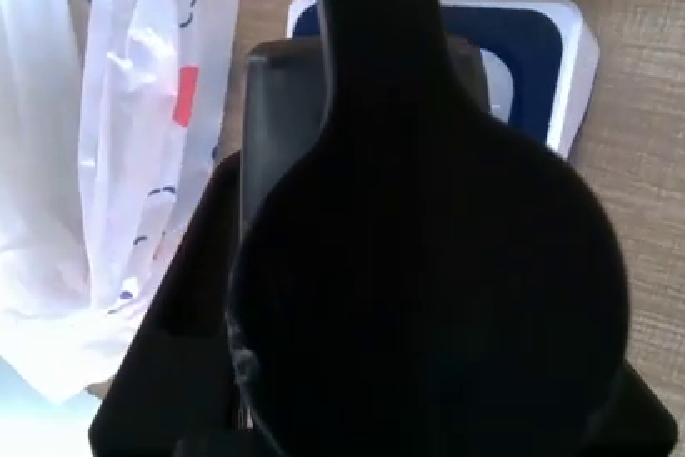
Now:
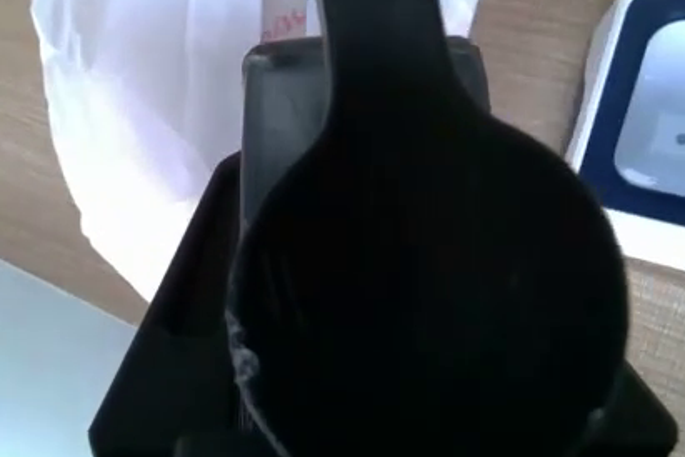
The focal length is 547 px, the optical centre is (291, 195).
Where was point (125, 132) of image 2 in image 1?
out of view
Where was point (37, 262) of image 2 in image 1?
out of view
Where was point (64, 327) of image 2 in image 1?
hidden
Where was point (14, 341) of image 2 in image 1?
hidden
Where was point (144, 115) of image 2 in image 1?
out of view
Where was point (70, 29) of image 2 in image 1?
out of view
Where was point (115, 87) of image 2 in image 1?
out of view
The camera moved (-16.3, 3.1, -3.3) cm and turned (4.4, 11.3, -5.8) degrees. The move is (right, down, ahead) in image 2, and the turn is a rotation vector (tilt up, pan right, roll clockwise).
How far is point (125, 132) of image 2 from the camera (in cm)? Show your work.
In image 1: out of view, so can't triangulate
Depth by eye ~ 31.0 cm
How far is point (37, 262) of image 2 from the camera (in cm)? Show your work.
In image 1: out of view, so can't triangulate
Depth by eye ~ 38.1 cm
